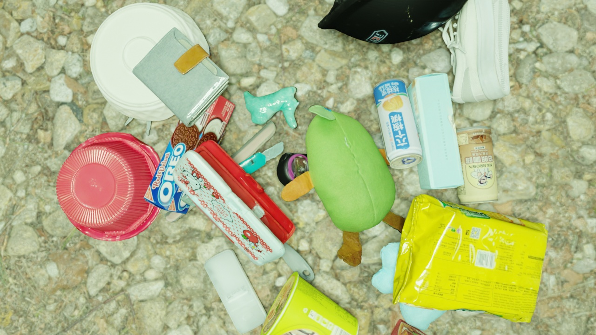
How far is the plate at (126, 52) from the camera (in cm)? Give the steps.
Edge pixels: (90, 51), (209, 51)
Physical size across the view ≈ 20.0 cm
Size in pixels = 209 − 90 = 119 px
Focal length ≈ 430 px
Depth = focal length × physical size ÷ size in pixels = 430 × 20.0 ÷ 119 = 72.3 cm
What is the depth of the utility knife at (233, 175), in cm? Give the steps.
Edge pixels: (192, 151), (281, 151)
Physical size across the view ≈ 14.4 cm
Size in pixels = 281 − 192 = 89 px
Depth = focal length × physical size ÷ size in pixels = 430 × 14.4 ÷ 89 = 69.6 cm
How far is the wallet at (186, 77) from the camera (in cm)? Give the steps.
Edge pixels: (153, 46), (211, 104)
Physical size across the view ≈ 12.7 cm
Size in pixels = √((211 − 153)² + (104 − 46)²) = 82 px
Depth = focal length × physical size ÷ size in pixels = 430 × 12.7 ÷ 82 = 66.6 cm
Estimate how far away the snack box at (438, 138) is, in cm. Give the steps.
Edge pixels: (426, 74), (443, 189)
Physical size across the view ≈ 18.0 cm
Size in pixels = √((443 − 426)² + (189 − 74)²) = 116 px
Depth = focal length × physical size ÷ size in pixels = 430 × 18.0 ÷ 116 = 66.7 cm
